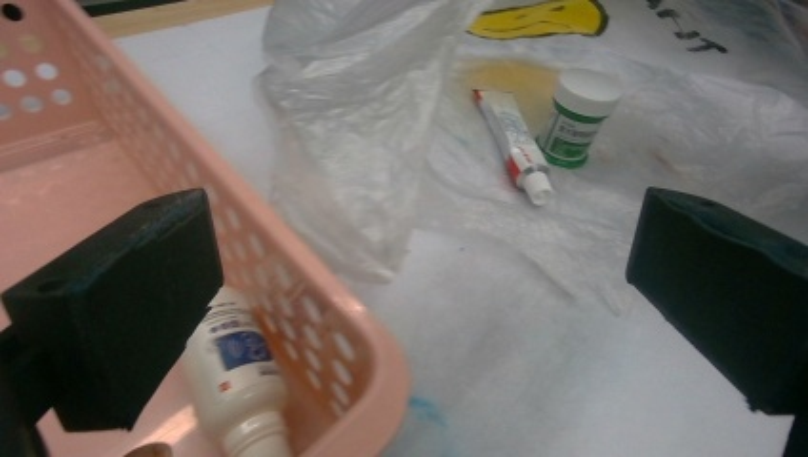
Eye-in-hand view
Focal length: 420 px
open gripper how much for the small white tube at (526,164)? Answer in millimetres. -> 21 millimetres
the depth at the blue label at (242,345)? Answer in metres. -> 0.148 metres
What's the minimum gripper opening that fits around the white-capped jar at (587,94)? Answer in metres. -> 0.032 metres
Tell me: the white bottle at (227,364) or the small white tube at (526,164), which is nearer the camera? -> The white bottle
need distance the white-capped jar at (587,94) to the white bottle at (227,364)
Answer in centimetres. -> 24.2 centimetres
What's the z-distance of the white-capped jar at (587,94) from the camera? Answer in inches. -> 9.9 inches
